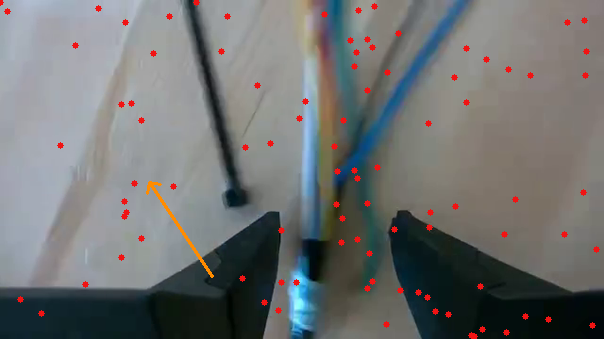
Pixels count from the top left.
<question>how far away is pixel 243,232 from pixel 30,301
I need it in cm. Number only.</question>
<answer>5.3</answer>
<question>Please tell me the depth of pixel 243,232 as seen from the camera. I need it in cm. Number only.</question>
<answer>8.5</answer>
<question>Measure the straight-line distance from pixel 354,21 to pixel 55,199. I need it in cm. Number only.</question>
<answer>13.7</answer>
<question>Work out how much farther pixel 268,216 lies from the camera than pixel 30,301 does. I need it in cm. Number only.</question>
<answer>6.4</answer>
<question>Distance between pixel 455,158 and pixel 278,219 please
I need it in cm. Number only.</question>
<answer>6.6</answer>
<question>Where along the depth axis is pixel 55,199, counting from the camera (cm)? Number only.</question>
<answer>12.2</answer>
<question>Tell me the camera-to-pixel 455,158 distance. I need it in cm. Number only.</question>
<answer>10.7</answer>
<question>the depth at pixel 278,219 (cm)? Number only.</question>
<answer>10.0</answer>
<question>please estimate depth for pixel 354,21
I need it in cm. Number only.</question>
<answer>11.1</answer>
